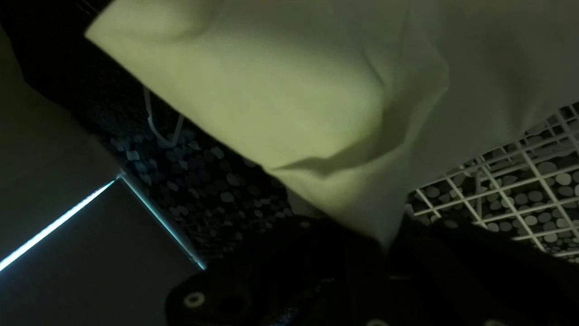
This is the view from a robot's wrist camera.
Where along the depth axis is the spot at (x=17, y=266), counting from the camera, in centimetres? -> About 89.8cm.
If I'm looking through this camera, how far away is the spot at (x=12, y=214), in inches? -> Roughly 35.4in.
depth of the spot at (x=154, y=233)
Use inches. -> Approximately 46.9in.
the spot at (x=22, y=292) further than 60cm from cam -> yes
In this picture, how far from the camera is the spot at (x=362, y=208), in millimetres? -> 111mm from the camera.
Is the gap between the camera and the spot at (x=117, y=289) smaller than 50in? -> yes
